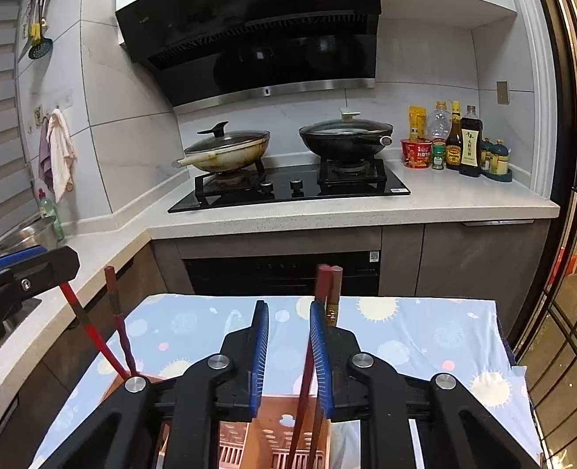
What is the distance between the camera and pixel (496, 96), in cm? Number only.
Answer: 78.8
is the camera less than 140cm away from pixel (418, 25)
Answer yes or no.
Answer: yes
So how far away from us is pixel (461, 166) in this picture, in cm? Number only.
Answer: 86.7
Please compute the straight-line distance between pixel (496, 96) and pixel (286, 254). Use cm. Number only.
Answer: 108.9
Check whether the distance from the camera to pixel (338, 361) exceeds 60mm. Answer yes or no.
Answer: yes
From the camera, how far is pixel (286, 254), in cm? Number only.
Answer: 75.1
